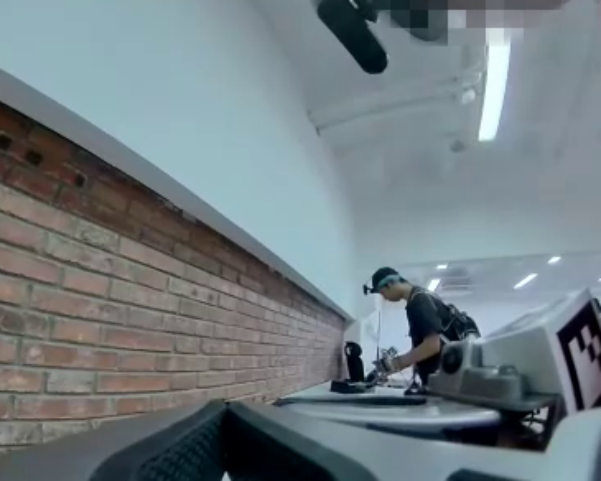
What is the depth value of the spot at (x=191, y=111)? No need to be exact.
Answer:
69 cm
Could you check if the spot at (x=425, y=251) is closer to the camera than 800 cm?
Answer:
yes
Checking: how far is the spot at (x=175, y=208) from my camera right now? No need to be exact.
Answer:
74 cm
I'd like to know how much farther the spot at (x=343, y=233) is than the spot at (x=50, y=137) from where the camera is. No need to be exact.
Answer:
229 cm
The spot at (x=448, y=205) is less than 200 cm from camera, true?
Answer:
no
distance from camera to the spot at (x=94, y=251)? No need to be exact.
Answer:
46 cm
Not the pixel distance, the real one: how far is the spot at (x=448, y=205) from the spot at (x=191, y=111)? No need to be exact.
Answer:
348 cm
